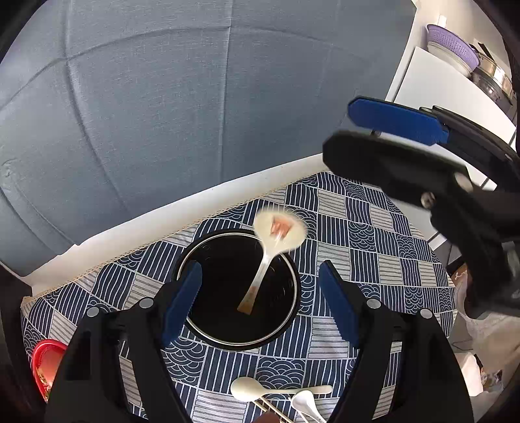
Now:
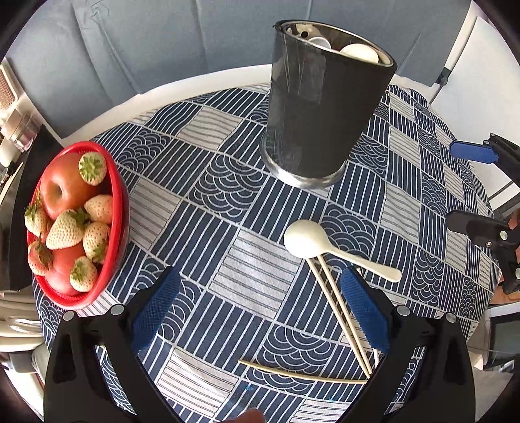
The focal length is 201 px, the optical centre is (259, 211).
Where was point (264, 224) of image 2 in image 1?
[214, 383]
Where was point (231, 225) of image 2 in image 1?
[190, 387]
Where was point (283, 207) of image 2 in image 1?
[225, 369]
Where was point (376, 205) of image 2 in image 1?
[303, 344]
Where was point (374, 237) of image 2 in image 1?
[304, 369]
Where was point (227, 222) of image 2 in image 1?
[188, 385]
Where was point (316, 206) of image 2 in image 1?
[250, 362]
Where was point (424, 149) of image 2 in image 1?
[356, 251]
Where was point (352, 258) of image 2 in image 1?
[287, 391]
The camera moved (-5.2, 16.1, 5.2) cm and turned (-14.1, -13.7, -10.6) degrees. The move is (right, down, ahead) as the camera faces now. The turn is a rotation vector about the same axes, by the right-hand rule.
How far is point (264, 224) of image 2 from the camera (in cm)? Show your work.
Same point in image 1: (214, 383)
Lens distortion: too large to triangulate
Depth by eye ≈ 21.2 cm
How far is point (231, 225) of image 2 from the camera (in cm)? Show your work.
Same point in image 1: (190, 387)
Lens distortion: too large to triangulate
Depth by eye ≈ 21.1 cm
